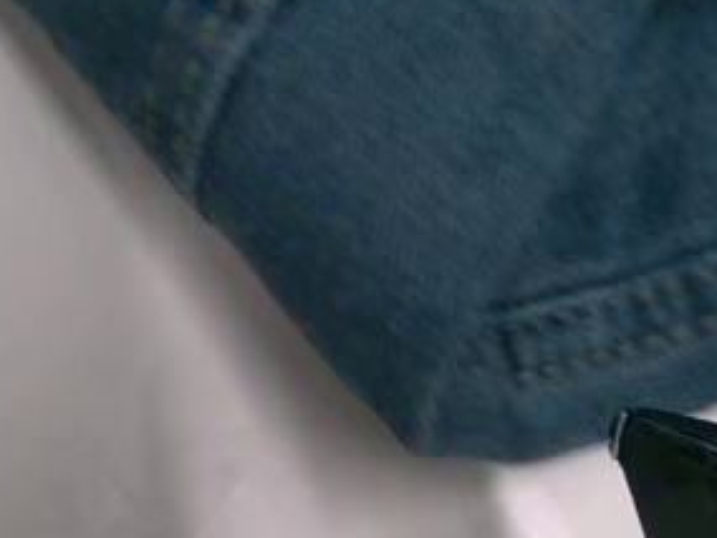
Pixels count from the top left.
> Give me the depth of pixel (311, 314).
It's 11.9cm away.
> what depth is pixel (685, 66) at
Close to 14.5cm.
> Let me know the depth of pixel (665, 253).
Estimated at 13.7cm.
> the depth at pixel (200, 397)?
Approximately 12.1cm.
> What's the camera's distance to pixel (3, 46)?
It's about 13.0cm away.
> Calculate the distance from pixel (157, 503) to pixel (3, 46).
Best guess: 6.4cm.
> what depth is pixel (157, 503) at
11.6cm or so.
